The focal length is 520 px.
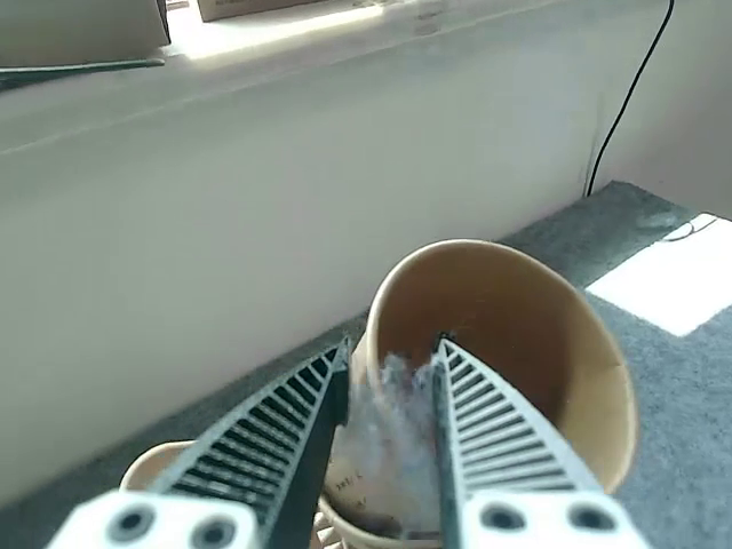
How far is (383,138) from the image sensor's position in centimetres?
42.8

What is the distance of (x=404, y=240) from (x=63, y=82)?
30.9 centimetres

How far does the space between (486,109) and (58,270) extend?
1.221 feet

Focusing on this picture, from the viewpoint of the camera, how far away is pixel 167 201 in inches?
13.72

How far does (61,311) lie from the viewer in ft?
1.121

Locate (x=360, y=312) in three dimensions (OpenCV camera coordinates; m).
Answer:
(-0.004, 0.040, 0.508)

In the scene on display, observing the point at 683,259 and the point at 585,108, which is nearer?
the point at 683,259

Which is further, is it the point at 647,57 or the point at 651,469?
the point at 647,57

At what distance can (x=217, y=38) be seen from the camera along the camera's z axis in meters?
0.315

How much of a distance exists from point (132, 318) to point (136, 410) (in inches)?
3.36

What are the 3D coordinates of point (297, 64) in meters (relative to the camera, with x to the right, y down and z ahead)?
(-0.044, -0.135, 0.336)

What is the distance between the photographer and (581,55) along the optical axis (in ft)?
1.699

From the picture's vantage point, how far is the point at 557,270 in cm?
52.0

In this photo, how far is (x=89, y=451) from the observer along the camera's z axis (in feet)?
1.320

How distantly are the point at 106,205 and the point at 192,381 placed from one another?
0.169 m

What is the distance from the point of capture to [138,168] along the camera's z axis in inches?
12.92

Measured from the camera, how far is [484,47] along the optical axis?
443mm

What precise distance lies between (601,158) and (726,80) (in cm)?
26.9

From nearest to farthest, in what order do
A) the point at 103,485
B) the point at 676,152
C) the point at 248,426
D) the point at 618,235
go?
the point at 248,426
the point at 103,485
the point at 618,235
the point at 676,152

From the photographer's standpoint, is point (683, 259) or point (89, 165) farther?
point (683, 259)

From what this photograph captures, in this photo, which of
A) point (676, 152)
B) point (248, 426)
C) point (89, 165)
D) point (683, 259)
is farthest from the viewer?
point (676, 152)

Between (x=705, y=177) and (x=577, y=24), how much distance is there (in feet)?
1.504

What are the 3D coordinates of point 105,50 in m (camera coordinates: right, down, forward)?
(-0.132, -0.113, 0.264)
